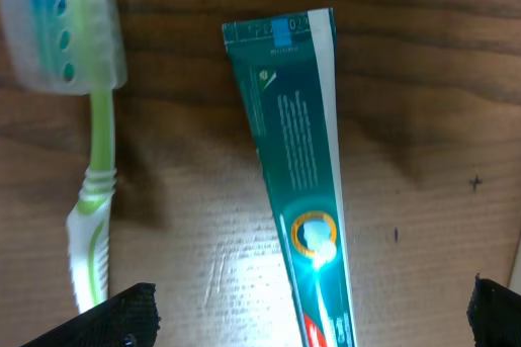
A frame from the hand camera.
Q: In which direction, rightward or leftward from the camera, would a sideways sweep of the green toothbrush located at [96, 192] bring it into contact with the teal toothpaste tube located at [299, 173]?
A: rightward
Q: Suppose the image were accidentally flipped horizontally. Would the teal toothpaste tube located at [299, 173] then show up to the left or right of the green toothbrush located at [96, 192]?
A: left
